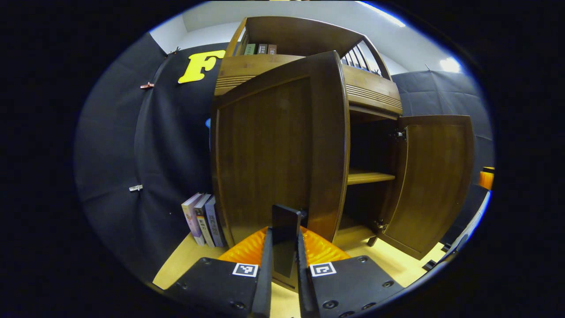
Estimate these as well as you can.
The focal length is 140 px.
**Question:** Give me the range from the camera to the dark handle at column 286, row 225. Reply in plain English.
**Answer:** The depth of the dark handle at column 286, row 225 is 11.6 centimetres.

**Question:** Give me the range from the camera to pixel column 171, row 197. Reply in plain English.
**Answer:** The depth of pixel column 171, row 197 is 67.3 centimetres.

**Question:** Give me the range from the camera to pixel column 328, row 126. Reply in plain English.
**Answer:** The depth of pixel column 328, row 126 is 11.4 centimetres.

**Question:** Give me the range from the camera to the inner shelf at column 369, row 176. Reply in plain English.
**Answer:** The depth of the inner shelf at column 369, row 176 is 39.6 centimetres.

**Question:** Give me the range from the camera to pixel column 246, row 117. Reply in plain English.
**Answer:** The depth of pixel column 246, row 117 is 21.0 centimetres.

